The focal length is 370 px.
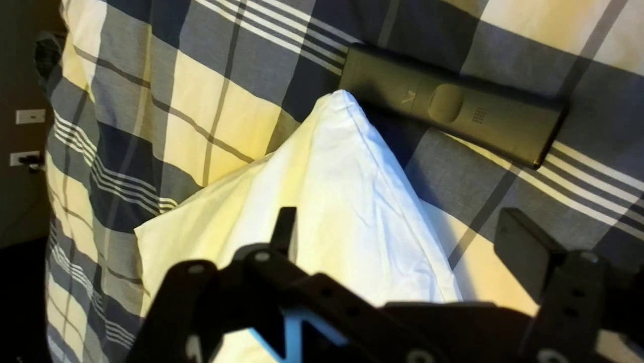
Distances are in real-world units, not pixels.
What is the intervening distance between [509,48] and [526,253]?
0.206 meters

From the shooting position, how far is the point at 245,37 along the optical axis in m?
0.396

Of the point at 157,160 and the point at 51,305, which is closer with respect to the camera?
the point at 157,160

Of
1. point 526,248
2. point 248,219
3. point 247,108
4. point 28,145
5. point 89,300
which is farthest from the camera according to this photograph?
point 28,145

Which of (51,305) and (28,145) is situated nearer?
(51,305)

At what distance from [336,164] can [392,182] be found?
0.160ft

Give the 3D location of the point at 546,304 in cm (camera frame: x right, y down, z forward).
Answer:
(5.2, 2.9, 8.7)

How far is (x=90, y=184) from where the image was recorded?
61.8 cm

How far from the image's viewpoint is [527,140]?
27.7 centimetres

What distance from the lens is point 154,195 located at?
1.804 ft

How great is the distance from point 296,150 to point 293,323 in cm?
24.7

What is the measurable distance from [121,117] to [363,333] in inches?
21.97

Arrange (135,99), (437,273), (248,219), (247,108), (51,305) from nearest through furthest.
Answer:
(437,273) < (248,219) < (247,108) < (135,99) < (51,305)

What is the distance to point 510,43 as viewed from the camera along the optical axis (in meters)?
0.281

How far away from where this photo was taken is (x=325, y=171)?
0.312 meters

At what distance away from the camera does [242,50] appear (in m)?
0.402

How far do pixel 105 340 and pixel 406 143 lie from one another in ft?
2.373

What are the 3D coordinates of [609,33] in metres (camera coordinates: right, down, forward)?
(0.190, -0.100, 0.247)

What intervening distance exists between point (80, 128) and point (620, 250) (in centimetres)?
70.7

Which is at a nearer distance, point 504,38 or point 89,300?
point 504,38

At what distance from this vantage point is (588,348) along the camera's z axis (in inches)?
2.82

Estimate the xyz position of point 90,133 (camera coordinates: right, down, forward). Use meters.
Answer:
(-0.373, -0.079, 0.587)

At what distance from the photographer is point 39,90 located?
5.436 feet
